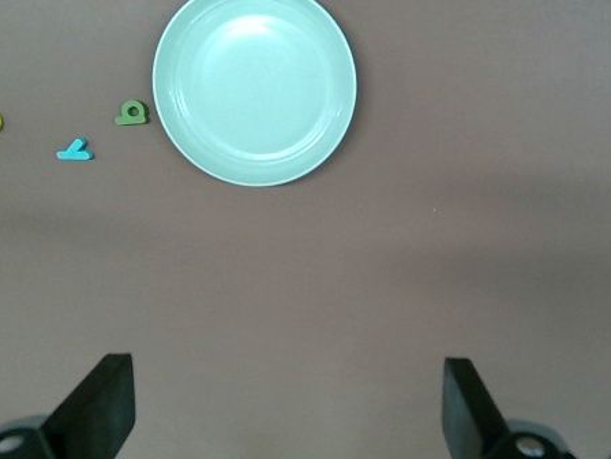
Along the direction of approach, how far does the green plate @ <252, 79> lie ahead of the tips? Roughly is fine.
39 cm
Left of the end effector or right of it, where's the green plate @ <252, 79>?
left
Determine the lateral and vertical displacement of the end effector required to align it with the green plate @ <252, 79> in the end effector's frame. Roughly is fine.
left 6 cm, then up 11 cm
